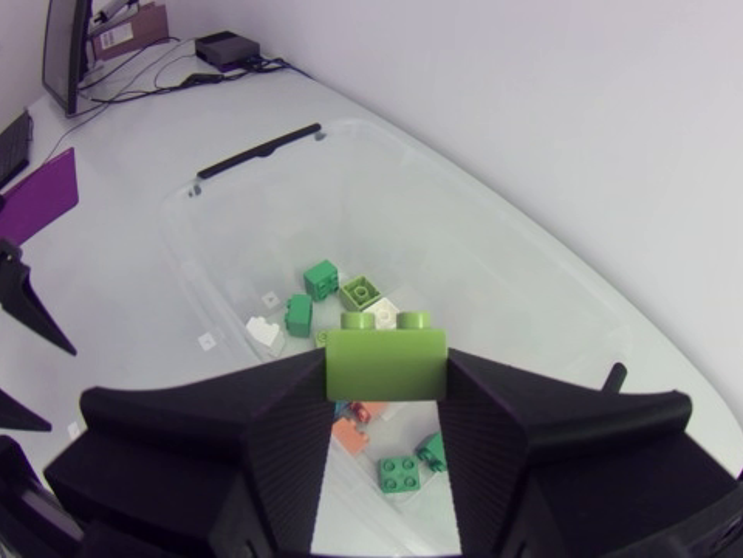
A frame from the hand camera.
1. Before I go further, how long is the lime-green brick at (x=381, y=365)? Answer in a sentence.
Along its longest axis, the lime-green brick at (x=381, y=365) measures 3.2 cm.
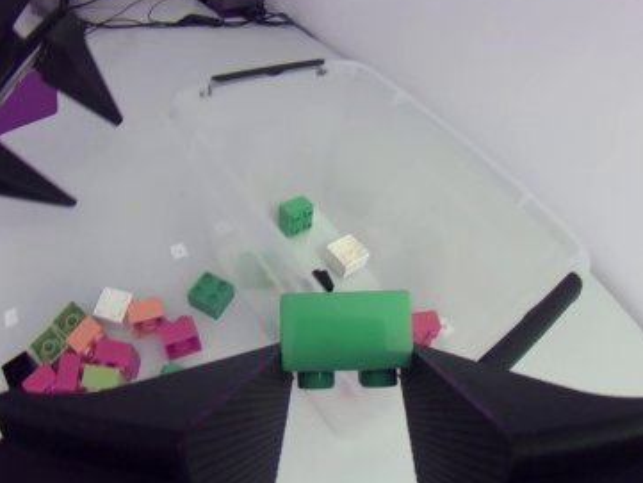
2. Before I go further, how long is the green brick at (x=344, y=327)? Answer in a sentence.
Along its longest axis, the green brick at (x=344, y=327) measures 3.2 cm.
